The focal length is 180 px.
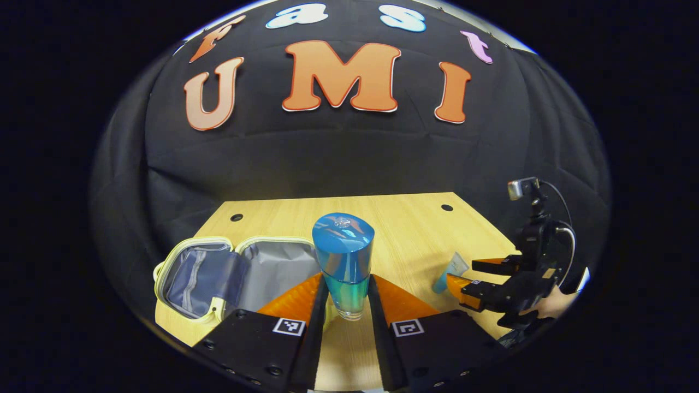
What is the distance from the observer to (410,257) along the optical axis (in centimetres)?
43.9

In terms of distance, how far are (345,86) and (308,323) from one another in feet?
1.941

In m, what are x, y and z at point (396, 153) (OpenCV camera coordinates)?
(0.178, -0.195, 0.611)

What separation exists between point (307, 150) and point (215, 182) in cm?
45.1

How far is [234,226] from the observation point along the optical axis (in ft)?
1.795

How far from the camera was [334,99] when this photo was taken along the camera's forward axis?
459 millimetres

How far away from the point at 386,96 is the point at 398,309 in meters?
0.598

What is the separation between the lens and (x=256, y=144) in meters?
0.531

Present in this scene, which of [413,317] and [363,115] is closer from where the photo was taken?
[413,317]

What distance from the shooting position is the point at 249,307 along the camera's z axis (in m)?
0.260

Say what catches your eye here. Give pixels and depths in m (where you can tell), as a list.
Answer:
- blue-capped bottle (344, 262): 0.087 m
- wooden table (404, 228): 0.555 m
- tube (451, 268): 0.286 m
- yellow suitcase (218, 270)

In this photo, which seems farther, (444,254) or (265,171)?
(265,171)

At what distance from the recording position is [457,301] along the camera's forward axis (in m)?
0.283

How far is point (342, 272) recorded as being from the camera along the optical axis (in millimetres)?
93

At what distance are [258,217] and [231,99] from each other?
51.2 centimetres

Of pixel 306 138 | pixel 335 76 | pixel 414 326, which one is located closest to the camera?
pixel 414 326

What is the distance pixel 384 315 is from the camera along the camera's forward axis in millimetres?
75

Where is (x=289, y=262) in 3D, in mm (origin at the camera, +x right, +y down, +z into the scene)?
(-153, 185, 413)
